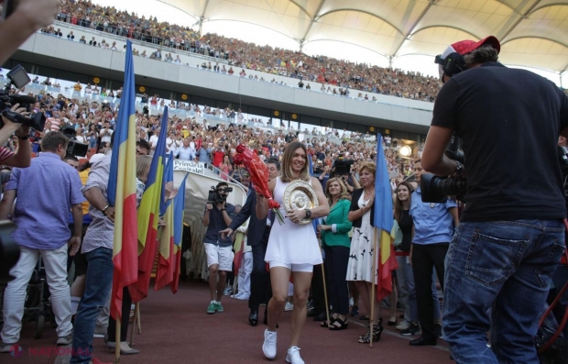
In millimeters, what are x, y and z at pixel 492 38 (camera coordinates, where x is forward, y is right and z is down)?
(2277, 1112, -763)

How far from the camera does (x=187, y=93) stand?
1291 inches

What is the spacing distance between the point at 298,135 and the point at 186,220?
1679 cm

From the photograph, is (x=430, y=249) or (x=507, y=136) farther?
(x=430, y=249)

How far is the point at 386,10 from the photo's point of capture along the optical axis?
41375mm

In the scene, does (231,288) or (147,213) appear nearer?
(147,213)

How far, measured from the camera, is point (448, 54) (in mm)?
2320

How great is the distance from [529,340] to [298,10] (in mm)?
43142

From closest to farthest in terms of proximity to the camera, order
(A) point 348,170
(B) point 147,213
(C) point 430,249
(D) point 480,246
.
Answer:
(D) point 480,246 < (B) point 147,213 < (C) point 430,249 < (A) point 348,170

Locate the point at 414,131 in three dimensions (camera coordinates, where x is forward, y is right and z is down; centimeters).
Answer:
(3969, 1214, -469)

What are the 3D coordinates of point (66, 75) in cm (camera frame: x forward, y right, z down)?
(3036, -1548, -756)

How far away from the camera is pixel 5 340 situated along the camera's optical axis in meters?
3.70

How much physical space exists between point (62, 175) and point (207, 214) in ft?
10.8

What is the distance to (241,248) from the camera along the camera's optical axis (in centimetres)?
884

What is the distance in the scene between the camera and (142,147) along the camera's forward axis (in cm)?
552

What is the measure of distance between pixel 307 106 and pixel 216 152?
19.3 meters

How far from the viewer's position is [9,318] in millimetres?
3734

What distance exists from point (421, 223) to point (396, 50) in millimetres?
44660

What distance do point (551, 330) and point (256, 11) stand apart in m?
42.3

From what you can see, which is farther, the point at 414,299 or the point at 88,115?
the point at 88,115

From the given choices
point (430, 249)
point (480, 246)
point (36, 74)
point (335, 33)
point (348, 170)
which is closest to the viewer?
point (480, 246)

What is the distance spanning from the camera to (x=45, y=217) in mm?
3994

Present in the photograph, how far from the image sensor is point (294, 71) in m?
36.5
